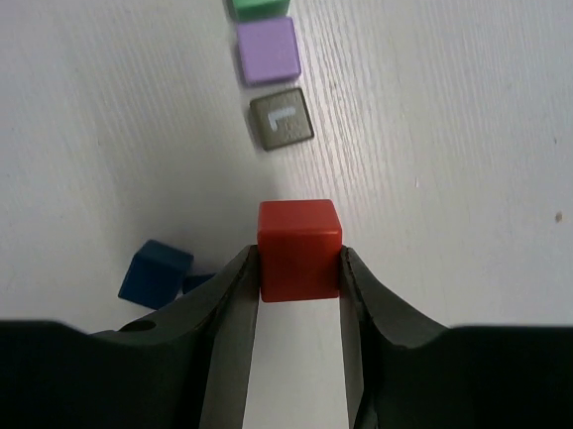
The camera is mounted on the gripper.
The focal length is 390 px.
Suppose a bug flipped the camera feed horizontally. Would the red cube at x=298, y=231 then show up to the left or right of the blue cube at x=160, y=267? left
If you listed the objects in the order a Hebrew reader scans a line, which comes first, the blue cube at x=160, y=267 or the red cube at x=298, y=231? the red cube
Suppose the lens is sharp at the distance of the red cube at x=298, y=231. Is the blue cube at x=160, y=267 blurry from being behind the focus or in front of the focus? behind the focus
